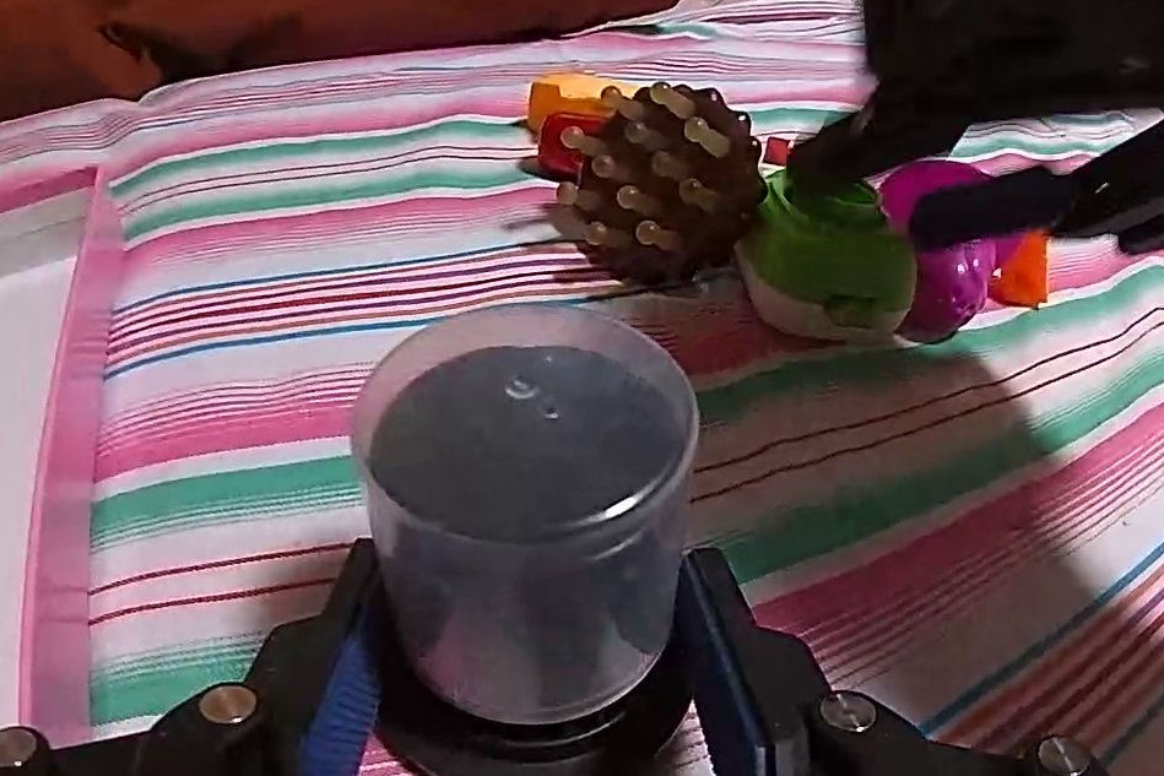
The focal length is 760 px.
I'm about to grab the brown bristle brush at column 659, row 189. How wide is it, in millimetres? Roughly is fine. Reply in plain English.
I'd say 63 mm.
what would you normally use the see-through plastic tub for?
storing or holding things
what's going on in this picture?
a black gripper is holding a clear plastic container over a striped cloth, with a few colourful objects and another dark gripper or arm further back.
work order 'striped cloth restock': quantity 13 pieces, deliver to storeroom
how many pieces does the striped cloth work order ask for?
it asks for 13 pieces.
